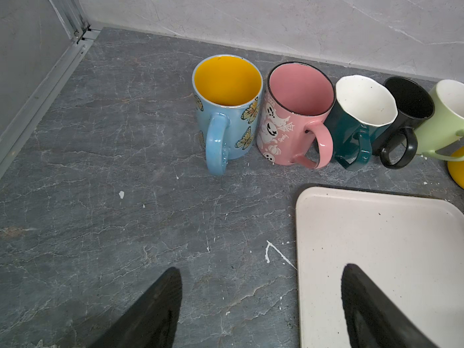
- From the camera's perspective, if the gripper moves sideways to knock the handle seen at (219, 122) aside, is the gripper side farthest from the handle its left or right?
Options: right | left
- right
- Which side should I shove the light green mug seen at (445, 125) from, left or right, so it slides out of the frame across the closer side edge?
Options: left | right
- left
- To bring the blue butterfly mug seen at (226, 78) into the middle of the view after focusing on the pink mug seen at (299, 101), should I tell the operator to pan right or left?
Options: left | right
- left
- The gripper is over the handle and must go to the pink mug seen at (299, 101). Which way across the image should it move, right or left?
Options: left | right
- right
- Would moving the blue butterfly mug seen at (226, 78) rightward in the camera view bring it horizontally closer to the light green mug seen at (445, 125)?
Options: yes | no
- yes
